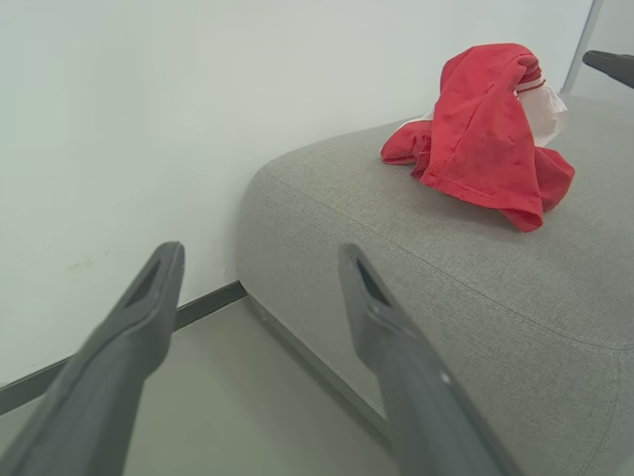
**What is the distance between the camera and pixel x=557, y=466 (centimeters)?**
~38.7 centimeters.

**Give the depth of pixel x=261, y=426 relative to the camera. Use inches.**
~23.7 inches.

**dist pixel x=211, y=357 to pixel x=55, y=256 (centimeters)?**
~32.3 centimeters.

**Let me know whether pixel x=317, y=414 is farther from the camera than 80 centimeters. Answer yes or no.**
No.

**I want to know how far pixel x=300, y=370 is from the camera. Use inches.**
~27.3 inches.

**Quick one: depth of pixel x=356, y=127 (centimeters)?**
~85.1 centimeters.

